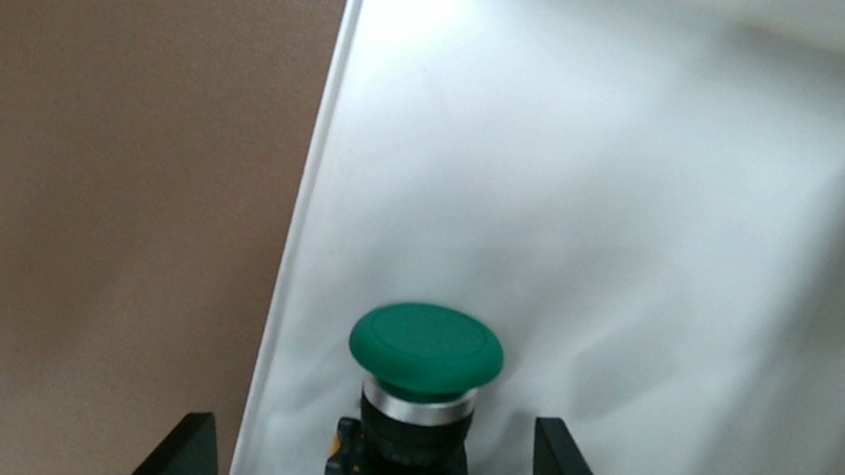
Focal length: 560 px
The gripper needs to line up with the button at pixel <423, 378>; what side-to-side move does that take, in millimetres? Something like 13 mm right.
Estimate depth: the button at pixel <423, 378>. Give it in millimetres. Its depth is about 190 mm.
